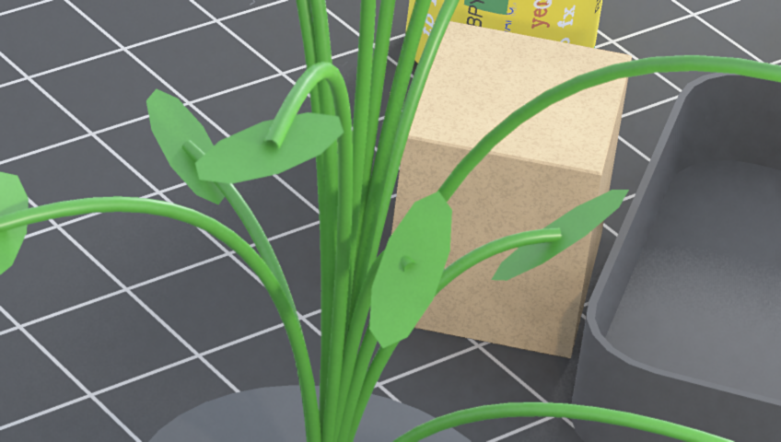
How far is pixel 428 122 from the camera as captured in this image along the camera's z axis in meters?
1.233

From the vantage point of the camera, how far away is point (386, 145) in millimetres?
939

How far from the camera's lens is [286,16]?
1446 millimetres

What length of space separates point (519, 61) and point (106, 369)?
7.66 inches

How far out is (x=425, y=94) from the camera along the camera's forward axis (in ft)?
4.096

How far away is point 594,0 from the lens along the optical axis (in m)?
1.396

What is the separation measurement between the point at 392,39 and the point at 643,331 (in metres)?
0.221

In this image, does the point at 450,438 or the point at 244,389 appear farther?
the point at 244,389

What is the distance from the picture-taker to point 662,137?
1315 mm

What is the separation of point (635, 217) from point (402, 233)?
0.366 meters

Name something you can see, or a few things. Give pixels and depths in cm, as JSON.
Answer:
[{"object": "box", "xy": [512, 179], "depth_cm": 122.5}]

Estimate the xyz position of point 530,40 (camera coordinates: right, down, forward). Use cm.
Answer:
(5.3, -6.9, 128.8)

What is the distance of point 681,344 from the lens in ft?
4.181

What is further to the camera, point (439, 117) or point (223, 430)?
point (439, 117)

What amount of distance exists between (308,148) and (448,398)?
0.472 m

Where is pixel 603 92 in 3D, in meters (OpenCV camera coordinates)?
(0.079, -0.048, 1.262)

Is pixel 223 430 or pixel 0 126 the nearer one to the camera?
pixel 223 430

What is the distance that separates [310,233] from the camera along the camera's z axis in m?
1.314
